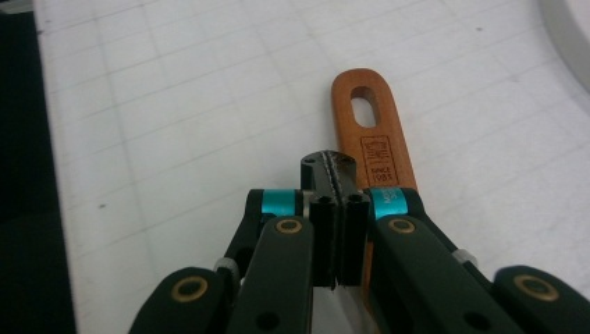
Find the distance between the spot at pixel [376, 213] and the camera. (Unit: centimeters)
about 7.3 cm
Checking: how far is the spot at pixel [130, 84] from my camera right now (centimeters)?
about 13.5 cm
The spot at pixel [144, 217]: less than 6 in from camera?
yep
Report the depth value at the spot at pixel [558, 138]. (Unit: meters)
about 0.120 m
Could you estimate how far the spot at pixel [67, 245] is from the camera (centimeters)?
about 10.6 cm
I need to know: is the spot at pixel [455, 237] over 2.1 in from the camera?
yep
